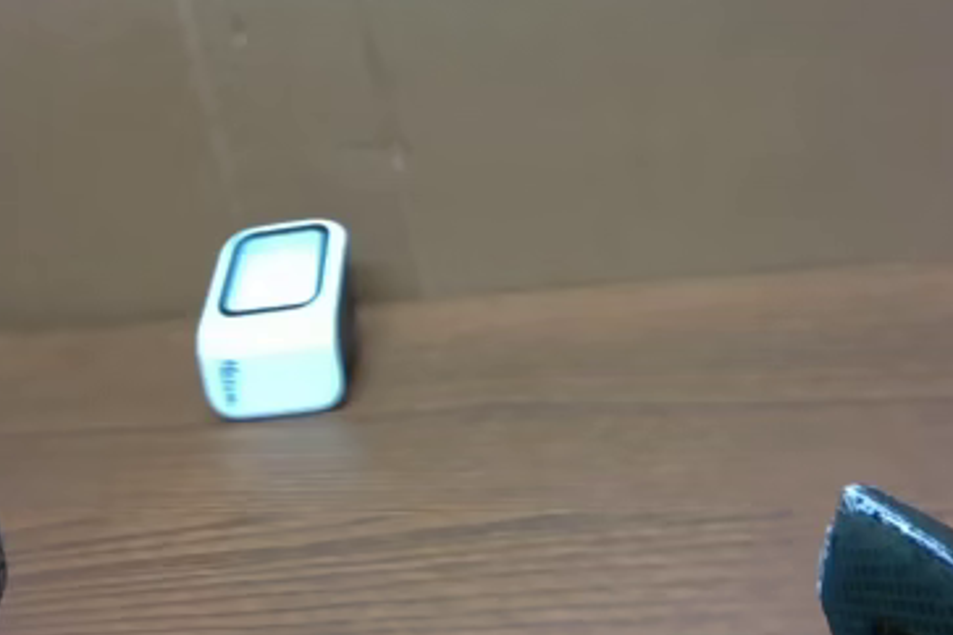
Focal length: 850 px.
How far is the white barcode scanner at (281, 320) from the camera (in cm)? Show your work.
Physical span ≈ 9.3 cm
Endpoints: (203, 320), (347, 320)
Span in the image = 347 − 203 = 144 px
Depth = focal length × physical span / span in the image = 850 × 9.3 / 144 = 54.9 cm
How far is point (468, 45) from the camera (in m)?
0.597
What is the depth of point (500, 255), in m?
0.648
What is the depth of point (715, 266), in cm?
61.6
